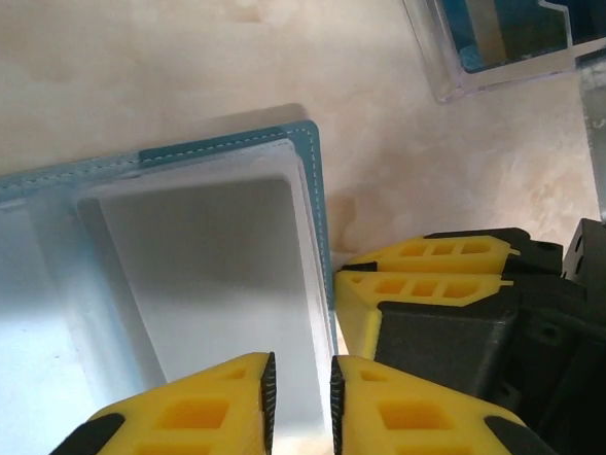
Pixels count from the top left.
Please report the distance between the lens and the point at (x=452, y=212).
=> 19.8 cm
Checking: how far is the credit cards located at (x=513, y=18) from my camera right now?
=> 13.8 cm
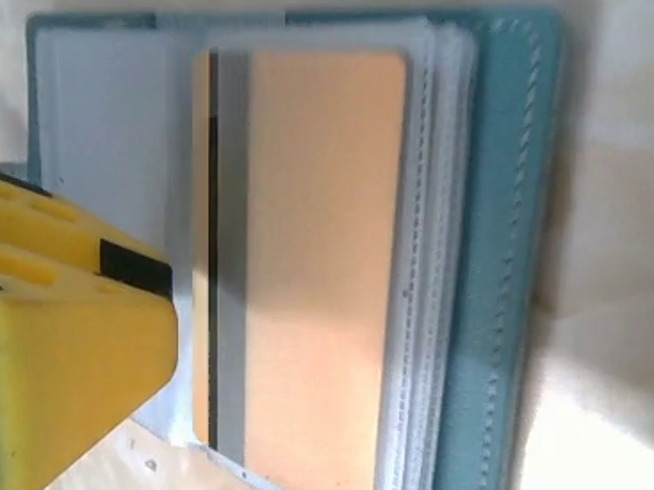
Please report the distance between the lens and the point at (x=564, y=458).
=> 11.4 cm
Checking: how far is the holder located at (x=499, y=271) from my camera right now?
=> 11.3 cm
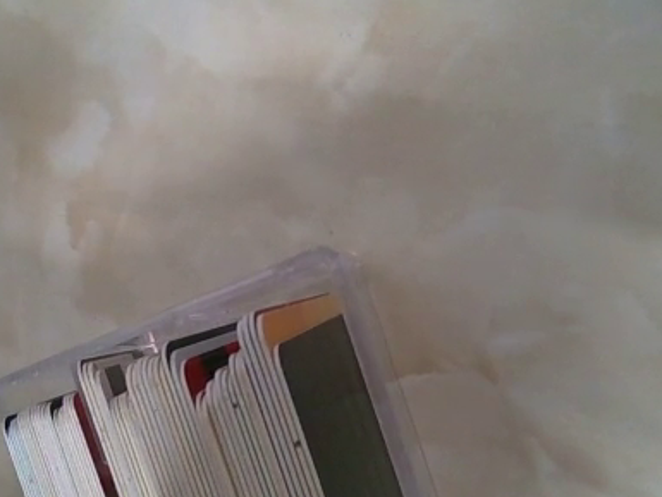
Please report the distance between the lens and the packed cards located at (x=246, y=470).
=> 9.7 cm
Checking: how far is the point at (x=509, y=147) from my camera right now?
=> 14.8 cm
